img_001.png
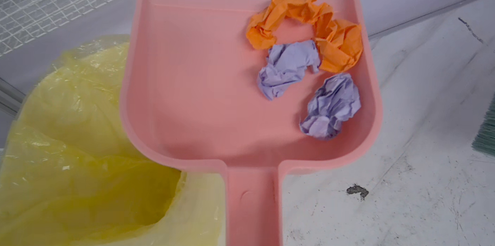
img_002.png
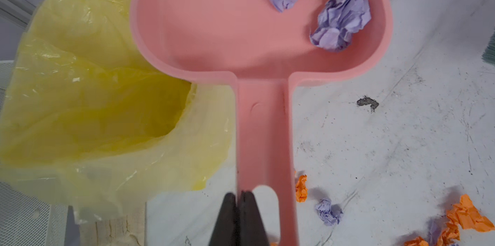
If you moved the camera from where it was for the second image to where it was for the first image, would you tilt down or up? up
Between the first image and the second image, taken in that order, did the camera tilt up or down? down
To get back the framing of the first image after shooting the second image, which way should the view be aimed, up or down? up
